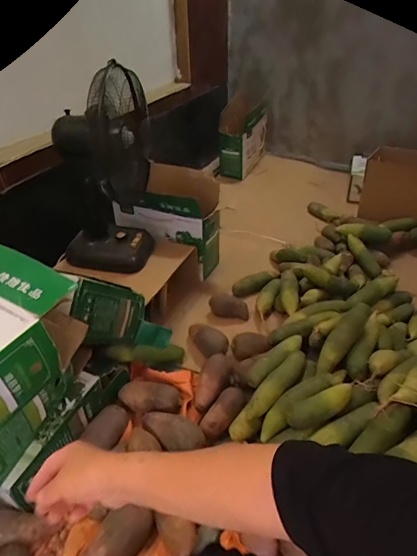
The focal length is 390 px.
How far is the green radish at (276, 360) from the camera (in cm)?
98.5
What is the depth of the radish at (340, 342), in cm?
93.1
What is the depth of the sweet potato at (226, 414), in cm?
92.9
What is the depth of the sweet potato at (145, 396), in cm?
95.4
